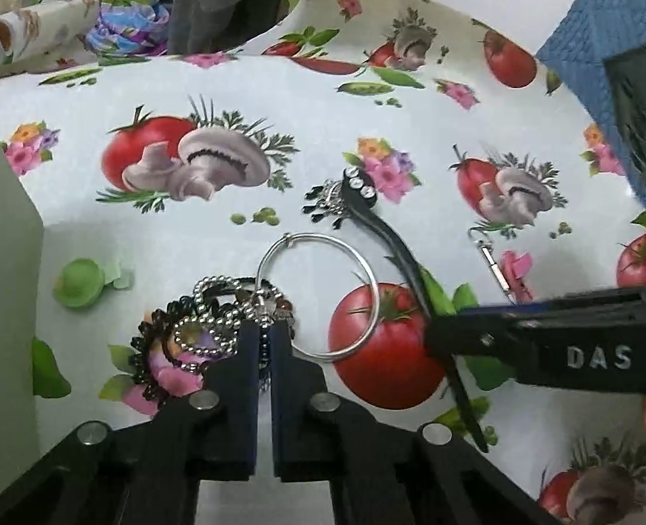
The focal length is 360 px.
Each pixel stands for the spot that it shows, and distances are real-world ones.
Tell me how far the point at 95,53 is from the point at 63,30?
155 millimetres

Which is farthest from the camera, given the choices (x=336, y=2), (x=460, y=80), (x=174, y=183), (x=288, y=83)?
(x=336, y=2)

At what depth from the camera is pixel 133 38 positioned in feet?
2.634

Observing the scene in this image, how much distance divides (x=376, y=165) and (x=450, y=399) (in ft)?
0.500

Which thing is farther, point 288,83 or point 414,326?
point 288,83

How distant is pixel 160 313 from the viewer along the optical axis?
142 millimetres

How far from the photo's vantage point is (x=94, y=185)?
0.164 m

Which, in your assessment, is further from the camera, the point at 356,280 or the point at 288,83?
the point at 288,83

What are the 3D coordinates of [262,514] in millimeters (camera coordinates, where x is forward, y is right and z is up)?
(117, -19, -101)

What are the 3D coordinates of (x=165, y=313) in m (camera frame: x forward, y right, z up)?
(0.143, -0.067, -0.023)

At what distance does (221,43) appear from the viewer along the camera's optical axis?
617mm

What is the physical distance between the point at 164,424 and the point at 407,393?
0.123m

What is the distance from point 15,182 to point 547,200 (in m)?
0.357

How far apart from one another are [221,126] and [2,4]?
2.106 ft

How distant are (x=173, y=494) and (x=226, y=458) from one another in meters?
0.018

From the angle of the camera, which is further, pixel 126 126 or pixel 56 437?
pixel 126 126

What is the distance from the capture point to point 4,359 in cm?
8.9

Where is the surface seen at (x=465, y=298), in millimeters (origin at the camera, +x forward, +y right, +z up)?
(202, 85, -22)

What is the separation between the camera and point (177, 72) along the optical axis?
22.6 cm

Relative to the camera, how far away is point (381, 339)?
172 millimetres

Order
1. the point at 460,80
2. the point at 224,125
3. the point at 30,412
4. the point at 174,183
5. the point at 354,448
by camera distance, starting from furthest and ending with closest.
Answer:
1. the point at 460,80
2. the point at 224,125
3. the point at 174,183
4. the point at 30,412
5. the point at 354,448

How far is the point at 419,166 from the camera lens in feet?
0.811

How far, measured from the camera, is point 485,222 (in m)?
0.242
